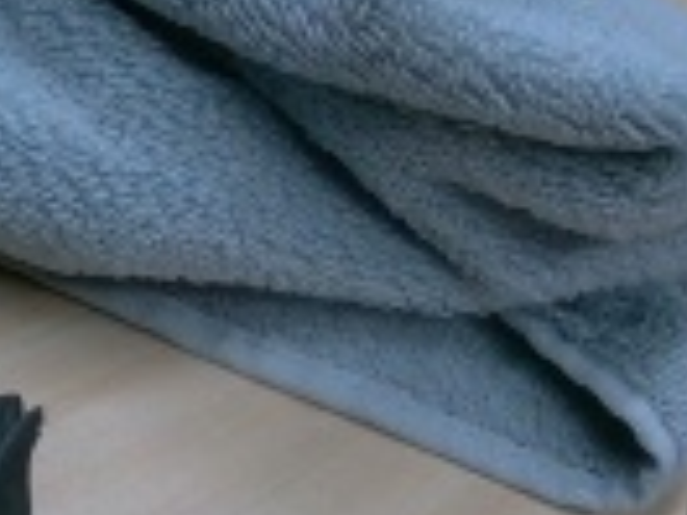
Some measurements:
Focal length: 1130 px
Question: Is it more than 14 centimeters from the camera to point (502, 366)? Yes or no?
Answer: Yes

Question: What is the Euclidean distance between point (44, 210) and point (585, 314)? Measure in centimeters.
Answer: 9.7 centimeters

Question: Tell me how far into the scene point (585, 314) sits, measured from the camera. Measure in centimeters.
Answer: 20.6 centimeters

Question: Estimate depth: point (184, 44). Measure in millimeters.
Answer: 195 millimeters

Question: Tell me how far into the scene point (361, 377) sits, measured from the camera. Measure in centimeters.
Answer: 19.3 centimeters

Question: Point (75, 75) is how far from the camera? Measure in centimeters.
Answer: 18.6 centimeters

